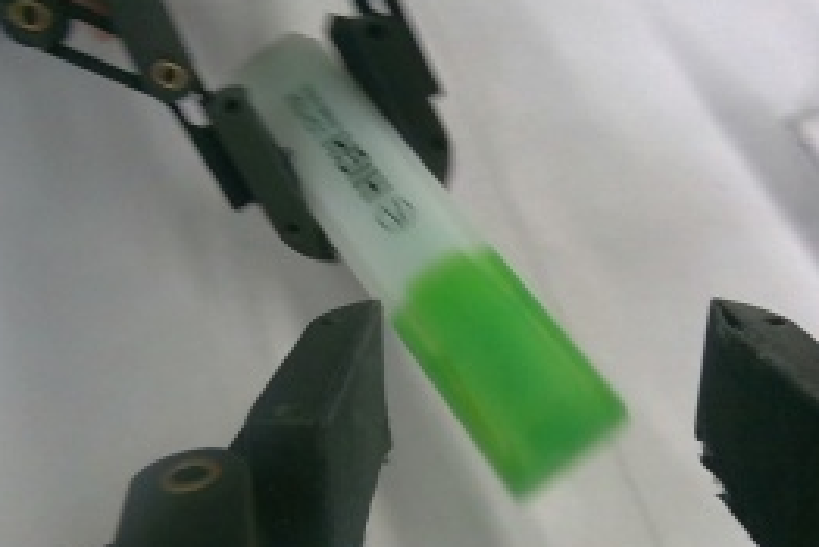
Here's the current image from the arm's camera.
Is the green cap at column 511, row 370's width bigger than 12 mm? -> yes
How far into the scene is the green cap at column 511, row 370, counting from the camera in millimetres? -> 116
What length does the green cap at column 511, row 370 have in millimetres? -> 42
